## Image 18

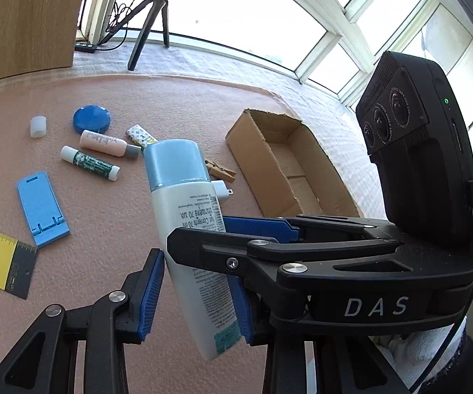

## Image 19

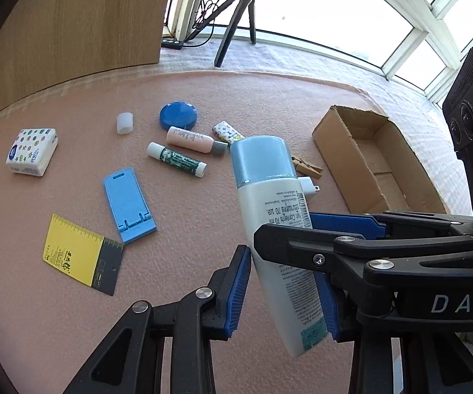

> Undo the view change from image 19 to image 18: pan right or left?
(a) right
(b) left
b
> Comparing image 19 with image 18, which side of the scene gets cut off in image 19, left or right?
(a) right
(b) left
a
